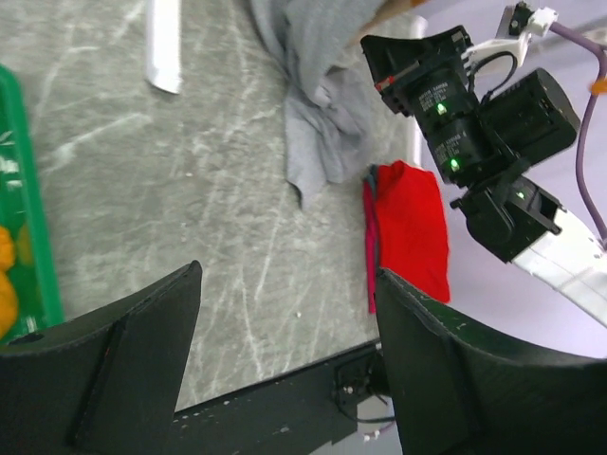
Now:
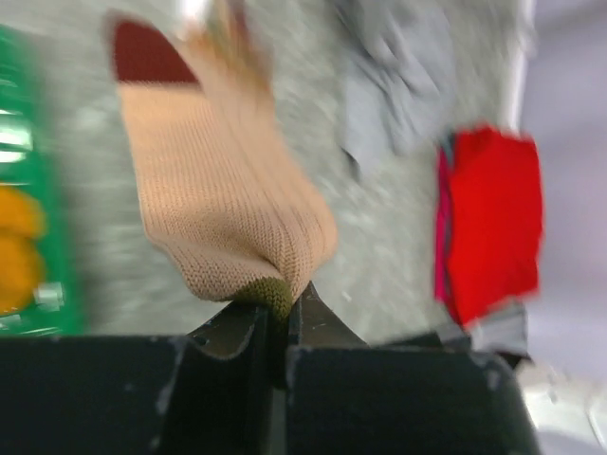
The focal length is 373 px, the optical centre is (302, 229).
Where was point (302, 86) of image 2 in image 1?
[253, 128]
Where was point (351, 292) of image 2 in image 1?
[301, 309]
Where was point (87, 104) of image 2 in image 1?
[69, 140]
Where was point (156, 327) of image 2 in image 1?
hidden
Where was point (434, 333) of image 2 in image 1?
[372, 344]
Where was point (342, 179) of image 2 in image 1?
[288, 207]
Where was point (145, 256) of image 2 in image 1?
[122, 280]
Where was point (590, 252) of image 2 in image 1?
[482, 263]
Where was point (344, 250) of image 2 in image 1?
[294, 270]
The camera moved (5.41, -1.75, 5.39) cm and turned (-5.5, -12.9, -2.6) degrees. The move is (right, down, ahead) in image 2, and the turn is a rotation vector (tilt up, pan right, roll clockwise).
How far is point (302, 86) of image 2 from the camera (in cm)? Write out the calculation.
Match in image 1: (253, 128)
Lens distortion: small
With the camera's turn undone = (253, 128) rotated by (5.5, 12.9, 2.6) degrees = (343, 88)
Shift in x = 343 − 302 = 41 px
Pixels from centre = 343 − 302 = 41 px
Depth = (focal length × move right − pixels from centre × move ahead) ÷ shift = (373 × 5.41 − 41 × 5.39) ÷ 41 = (2017.93 − 220.99) ÷ 41 = 1796.94 ÷ 41 = 43.8 cm
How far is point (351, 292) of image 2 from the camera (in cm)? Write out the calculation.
Match in image 1: (301, 309)
Lens distortion: small
With the camera's turn undone = (301, 309) rotated by (5.5, 12.9, 2.6) degrees = (383, 275)
Shift in x = 383 − 351 = 32 px
Pixels from centre = 383 − 302 = 81 px
Depth = (focal length × move right − pixels from centre × move ahead) ÷ shift = (373 × 5.41 − 81 × 5.39) ÷ 32 = (2017.93 − 436.59) ÷ 32 = 1581.34 ÷ 32 = 49.4 cm
